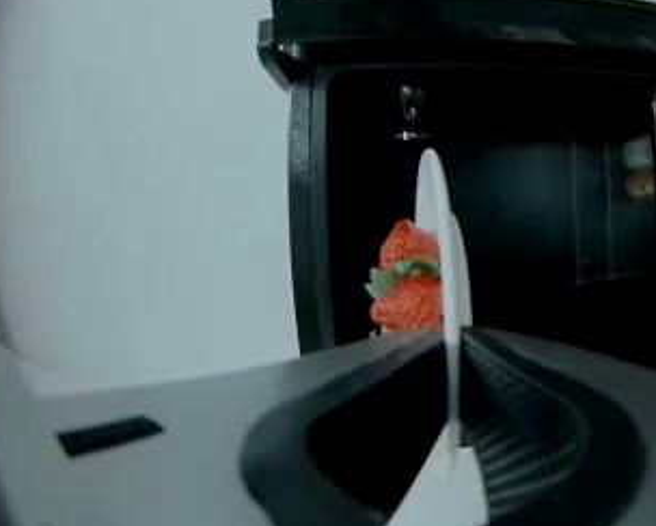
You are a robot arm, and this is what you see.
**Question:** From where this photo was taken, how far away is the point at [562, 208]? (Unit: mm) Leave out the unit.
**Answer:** 464

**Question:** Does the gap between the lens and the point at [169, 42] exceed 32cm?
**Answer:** yes

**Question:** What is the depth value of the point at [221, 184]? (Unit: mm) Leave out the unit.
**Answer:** 881

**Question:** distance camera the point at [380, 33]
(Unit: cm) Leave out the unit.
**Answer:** 19.8

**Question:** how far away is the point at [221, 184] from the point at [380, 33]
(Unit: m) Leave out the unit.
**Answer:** 0.751

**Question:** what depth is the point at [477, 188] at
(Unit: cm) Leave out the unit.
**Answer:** 50.3

